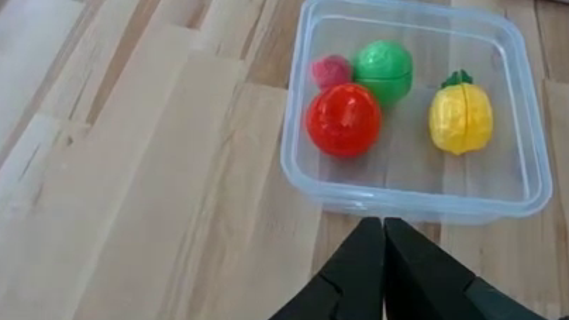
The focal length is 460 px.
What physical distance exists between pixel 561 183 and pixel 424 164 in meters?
0.12

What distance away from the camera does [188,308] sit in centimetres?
30.1

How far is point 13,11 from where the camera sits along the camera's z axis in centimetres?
42.1

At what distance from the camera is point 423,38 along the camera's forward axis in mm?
423

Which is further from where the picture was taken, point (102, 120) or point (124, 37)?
point (124, 37)

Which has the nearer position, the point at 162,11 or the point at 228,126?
the point at 228,126

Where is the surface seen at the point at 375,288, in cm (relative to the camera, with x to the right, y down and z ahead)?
(1.4, 2.0, 6.9)

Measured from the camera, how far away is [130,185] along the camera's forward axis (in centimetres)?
34.3

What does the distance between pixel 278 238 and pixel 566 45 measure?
0.35 meters

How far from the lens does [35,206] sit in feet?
1.09

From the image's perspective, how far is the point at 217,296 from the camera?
304mm

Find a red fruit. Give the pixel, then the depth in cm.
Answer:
(342, 121), 32.3 cm

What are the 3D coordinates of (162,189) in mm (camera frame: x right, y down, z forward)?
(-85, 21, 342)

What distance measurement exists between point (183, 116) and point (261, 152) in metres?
0.07

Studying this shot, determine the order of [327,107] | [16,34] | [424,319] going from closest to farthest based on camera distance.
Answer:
1. [424,319]
2. [327,107]
3. [16,34]

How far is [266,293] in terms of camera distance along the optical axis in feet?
1.00

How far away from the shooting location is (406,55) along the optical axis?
351 millimetres

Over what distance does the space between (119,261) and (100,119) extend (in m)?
0.12
